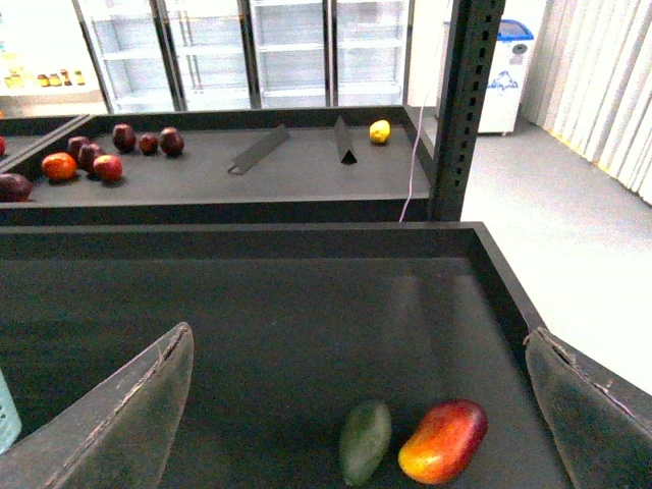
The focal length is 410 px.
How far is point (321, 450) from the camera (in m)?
0.483
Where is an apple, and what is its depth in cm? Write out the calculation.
Pixel: (107, 165)
Endpoints: (94, 168), (121, 168)
Size in the image = 121 - 94 = 27 px
True size ~ 7.2 cm
Distance = focal length * true size / size in the image = 410 * 7.2 / 27 = 109.3 cm
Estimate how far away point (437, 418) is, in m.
0.471
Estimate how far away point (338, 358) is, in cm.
61.1
